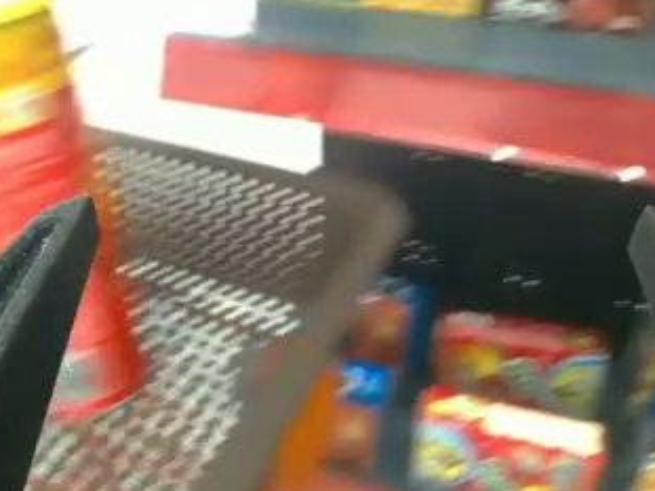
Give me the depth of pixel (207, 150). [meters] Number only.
0.378
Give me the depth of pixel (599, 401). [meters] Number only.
0.618
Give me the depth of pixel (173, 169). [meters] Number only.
0.384
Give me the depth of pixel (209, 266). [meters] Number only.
0.393
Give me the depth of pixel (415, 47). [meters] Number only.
0.386
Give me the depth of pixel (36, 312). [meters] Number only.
0.100
